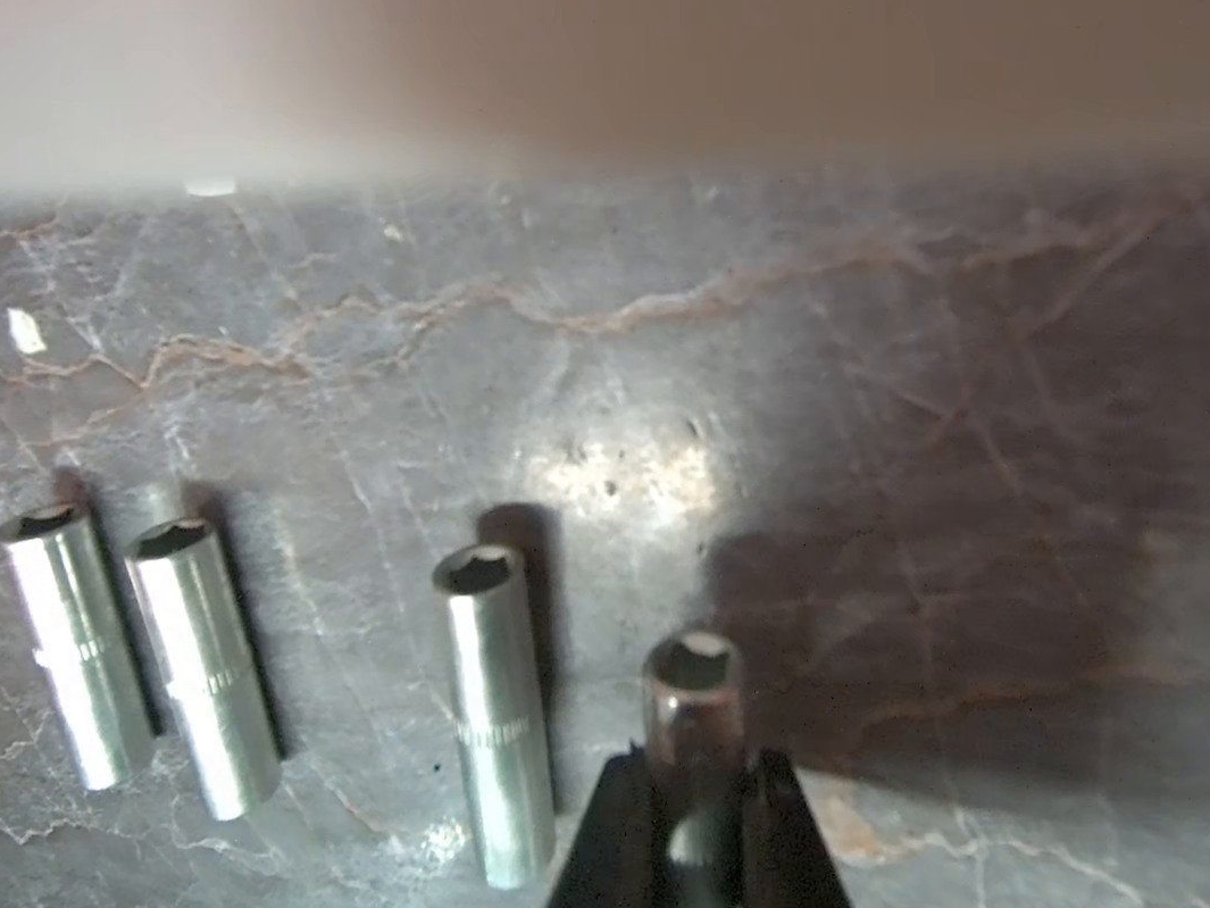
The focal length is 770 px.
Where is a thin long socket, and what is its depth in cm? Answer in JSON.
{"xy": [482, 590], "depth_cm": 9.8}
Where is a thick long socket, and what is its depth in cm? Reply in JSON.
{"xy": [178, 566], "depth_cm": 11.3}
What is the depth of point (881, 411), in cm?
8.5
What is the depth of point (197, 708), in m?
0.120
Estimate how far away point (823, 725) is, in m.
0.100
